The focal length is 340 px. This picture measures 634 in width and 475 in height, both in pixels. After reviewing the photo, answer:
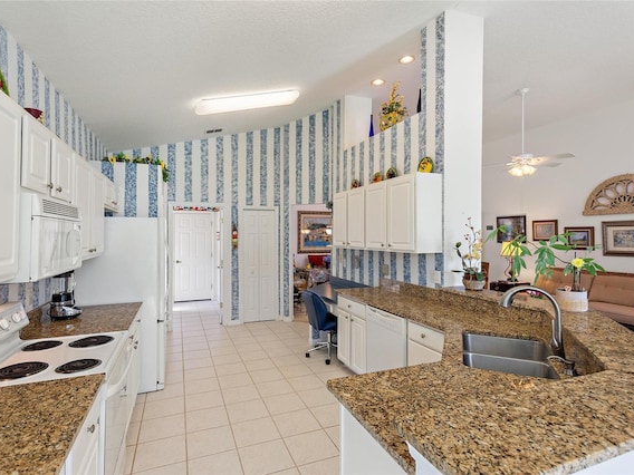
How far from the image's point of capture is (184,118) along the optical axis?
4.29 metres

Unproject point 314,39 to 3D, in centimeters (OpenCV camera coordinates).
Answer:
(-3, -168, 287)

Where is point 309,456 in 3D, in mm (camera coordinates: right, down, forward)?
(-53, 1513, 2340)

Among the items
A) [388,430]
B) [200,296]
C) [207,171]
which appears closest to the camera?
[388,430]

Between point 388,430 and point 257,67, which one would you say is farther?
point 257,67

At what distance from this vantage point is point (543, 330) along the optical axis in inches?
83.5

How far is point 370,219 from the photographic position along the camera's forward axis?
3.69 meters

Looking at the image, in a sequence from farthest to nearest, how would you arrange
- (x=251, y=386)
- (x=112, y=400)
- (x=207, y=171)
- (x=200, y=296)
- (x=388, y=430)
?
(x=200, y=296) > (x=207, y=171) > (x=251, y=386) > (x=112, y=400) > (x=388, y=430)

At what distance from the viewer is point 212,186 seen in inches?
229

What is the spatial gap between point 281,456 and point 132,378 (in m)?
1.27

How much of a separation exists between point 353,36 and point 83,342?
3.14 meters

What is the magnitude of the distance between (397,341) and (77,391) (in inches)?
85.8

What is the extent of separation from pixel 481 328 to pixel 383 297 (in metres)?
1.28

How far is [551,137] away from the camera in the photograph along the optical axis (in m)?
6.13

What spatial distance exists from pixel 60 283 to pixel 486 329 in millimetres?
3425

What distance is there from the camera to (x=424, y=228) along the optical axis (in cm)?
306

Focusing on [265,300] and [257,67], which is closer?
[257,67]

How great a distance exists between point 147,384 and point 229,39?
3145 mm

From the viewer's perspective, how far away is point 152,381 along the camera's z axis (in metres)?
3.24

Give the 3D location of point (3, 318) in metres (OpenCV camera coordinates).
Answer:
(-1.69, 0.44, 1.78)

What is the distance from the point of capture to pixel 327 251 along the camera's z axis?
27.2ft

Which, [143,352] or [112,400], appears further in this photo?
[143,352]

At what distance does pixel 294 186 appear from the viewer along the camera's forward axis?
6.11 m
